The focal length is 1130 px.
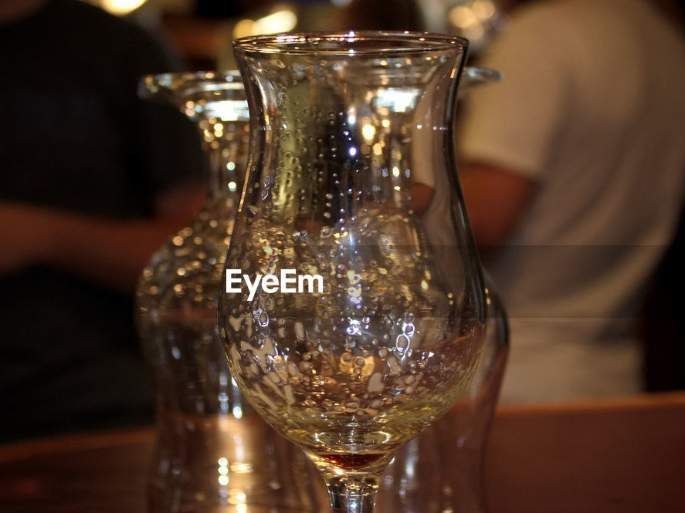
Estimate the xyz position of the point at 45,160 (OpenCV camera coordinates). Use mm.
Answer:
(-418, -136, 1589)

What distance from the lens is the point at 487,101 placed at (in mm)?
1538

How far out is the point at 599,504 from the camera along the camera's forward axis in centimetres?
69

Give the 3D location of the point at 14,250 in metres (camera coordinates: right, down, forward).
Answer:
(-0.43, -0.01, 1.46)

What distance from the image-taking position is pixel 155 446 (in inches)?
28.3

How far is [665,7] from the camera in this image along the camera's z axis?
5.76 feet

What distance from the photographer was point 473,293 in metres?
0.51

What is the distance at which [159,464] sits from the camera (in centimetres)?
71

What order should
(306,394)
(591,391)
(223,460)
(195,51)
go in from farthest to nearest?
(195,51) → (591,391) → (223,460) → (306,394)

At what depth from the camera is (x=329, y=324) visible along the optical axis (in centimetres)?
48

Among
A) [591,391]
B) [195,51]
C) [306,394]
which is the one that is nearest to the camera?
[306,394]

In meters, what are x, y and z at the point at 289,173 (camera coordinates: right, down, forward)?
(-0.02, -0.04, 0.51)

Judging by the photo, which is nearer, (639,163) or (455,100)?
(455,100)

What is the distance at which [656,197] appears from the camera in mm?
1613

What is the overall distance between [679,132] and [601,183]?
139mm

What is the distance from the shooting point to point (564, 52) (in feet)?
4.97

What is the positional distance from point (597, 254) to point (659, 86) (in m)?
0.25

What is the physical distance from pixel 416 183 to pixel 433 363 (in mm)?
87

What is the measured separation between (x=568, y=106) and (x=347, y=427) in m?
1.12

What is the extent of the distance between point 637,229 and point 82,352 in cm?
81

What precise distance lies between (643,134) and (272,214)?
1157 millimetres

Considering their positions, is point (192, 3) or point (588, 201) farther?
point (192, 3)

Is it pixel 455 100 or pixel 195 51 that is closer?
pixel 455 100
